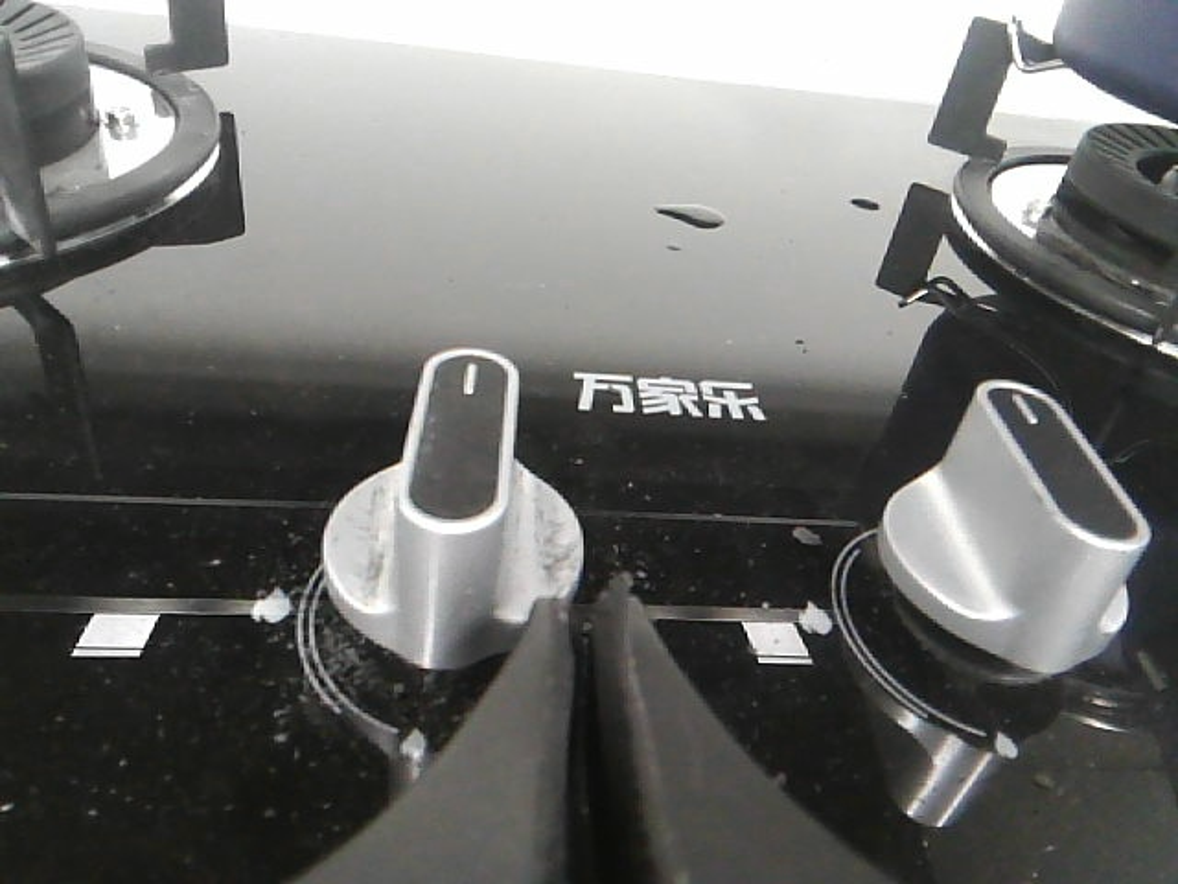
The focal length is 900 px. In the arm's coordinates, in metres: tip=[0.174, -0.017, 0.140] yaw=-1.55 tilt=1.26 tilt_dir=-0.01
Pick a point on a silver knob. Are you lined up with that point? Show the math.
Silver knob: at (446, 507)
Spot straight below the gripper: (554, 798)
Error right in the image ~ -0.021 m
Error up in the image ~ 0.018 m
Image right, in the arm's axes = (cos(yaw), sin(yaw)) = (cos(-1.55), sin(-1.55)) = (0.021, -1.000)
Image up, in the arm's axes = (-sin(yaw), cos(yaw)) = (1.000, 0.021)
Move = error right * image right + error up * image up = -0.021 * (0.021, -1.000) + 0.018 * (1.000, 0.021) = (0.018, 0.021) m
Target = tip + move = (0.174, -0.017) + (0.018, 0.021) = (0.192, 0.004) m
Distance to move = sqrt(0.018**2 + 0.021**2) = 0.028 m
Lined up (within 0.02 m)? 0.028 >= 0.02, so no
